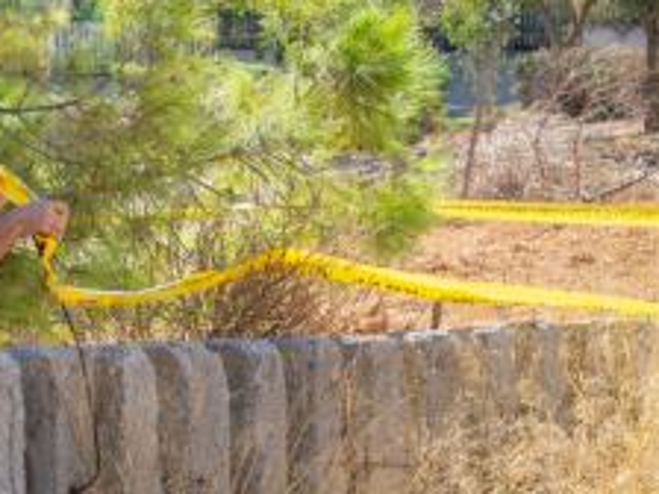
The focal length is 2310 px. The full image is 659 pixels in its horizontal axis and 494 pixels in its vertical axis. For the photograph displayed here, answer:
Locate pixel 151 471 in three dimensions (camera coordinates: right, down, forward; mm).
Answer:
(-434, 551, 5706)

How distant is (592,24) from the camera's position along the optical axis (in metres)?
42.7

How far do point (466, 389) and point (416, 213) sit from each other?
1.18 metres

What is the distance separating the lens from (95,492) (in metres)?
5.60

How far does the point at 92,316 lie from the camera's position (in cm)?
729

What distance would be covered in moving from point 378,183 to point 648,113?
25092mm

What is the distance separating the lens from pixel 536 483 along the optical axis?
6203 millimetres

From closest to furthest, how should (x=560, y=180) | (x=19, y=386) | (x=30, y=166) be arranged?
(x=19, y=386) → (x=30, y=166) → (x=560, y=180)

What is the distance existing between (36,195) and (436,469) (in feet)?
4.86

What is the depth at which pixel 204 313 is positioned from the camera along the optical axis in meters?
7.61

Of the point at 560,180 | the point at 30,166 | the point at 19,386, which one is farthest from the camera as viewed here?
the point at 560,180

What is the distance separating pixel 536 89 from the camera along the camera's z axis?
97.4 ft

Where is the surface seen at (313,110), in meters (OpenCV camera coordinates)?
(-0.05, -0.43, 7.27)

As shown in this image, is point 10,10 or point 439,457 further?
point 10,10

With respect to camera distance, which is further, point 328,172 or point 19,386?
point 328,172

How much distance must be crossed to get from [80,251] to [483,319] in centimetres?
499

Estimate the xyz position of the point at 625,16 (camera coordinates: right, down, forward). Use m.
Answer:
(4.69, -3.68, 36.61)

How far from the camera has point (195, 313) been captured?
24.9 feet

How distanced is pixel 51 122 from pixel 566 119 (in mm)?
19709

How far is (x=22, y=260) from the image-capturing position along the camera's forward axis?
681 centimetres

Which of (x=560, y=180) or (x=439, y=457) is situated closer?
(x=439, y=457)

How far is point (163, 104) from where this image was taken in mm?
6885

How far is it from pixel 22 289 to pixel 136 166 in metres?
0.50
